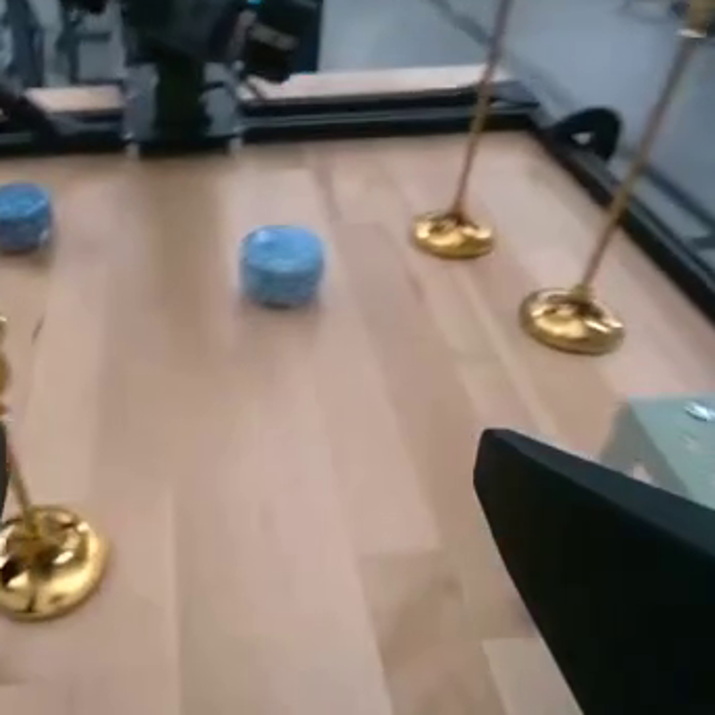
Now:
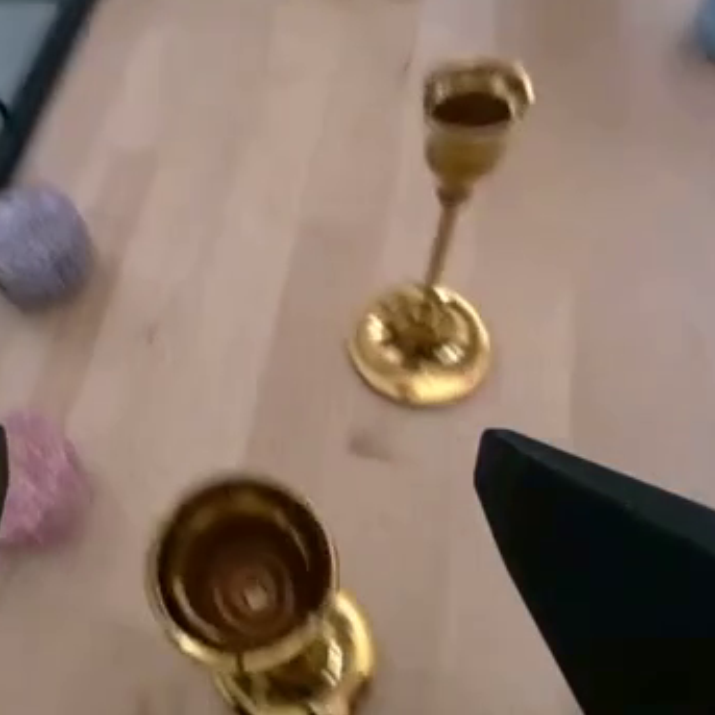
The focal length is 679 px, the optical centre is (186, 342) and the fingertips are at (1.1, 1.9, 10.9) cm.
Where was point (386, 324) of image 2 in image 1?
[4, 549]
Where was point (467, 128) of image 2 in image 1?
out of view
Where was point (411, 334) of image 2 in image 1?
[27, 549]
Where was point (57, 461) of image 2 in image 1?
out of view
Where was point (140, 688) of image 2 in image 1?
out of view
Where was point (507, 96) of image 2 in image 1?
out of view
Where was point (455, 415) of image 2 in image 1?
[82, 611]
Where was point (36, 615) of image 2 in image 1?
out of view
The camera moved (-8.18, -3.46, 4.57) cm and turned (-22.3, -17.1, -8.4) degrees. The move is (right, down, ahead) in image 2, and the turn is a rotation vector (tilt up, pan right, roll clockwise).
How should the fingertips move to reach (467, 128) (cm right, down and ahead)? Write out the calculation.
Match in image 1: out of view, so can't triangulate
Depth: about 19.7 cm
Right of the camera: about 8.3 cm
Down from the camera: about -6.3 cm
From the fingertips = (right, down, depth) - fingertips = (8.3, -6.3, 19.7) - (1.1, 1.9, 10.9) = (7.2, -8.2, 8.8) cm
Between the fingers? no
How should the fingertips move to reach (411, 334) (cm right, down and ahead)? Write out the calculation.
Match in image 1: (27, 549)
Lens distortion: small
With the camera's turn undone = (27, 549) rotated by (22.3, 17.1, 8.4) degrees = (229, 267)
Disparity in x = 229 - 411 = -182 px
Pixels from centre = 229 - 186 = 43 px
Depth = (focal length * move right - pixels from centre * move ahead) / disparity = (679 * (-8.18) - 43 * 4.57) / (-182) = (-5554.22 - 196.51) / (-182) = -5750.73 / (-182) = 31.6 cm
Right of the camera = (x - centre x) * depth / focal length = (411 - 186) * 31.6 / 679 = 10.5 cm
Down from the camera = (y - centre y) * depth / focal length = (334 - 342) * 31.6 / 679 = -0.4 cm
From the fingertips = (right, down, depth) - fingertips = (10.5, -0.4, 31.6) - (1.1, 1.9, 10.9) = (9.4, -2.3, 20.7) cm
Between the fingers? no
